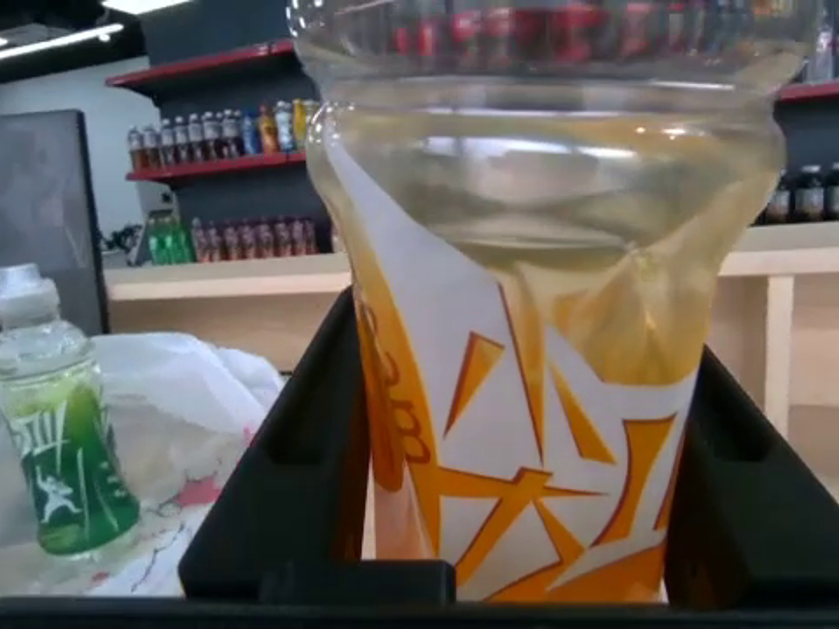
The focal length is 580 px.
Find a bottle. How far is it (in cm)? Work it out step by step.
Location: (42, 366)
Edge pixels: (11, 268), (98, 548)
Apparent size = √((98 − 11)² + (548 − 268)²) = 293 px
Physical size ≈ 21.9 cm
Distance = focal length × physical size / apparent size = 580 × 21.9 / 293 = 43.4 cm
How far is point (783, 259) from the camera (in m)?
0.452
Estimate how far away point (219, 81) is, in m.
2.283
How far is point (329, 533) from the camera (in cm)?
7.0
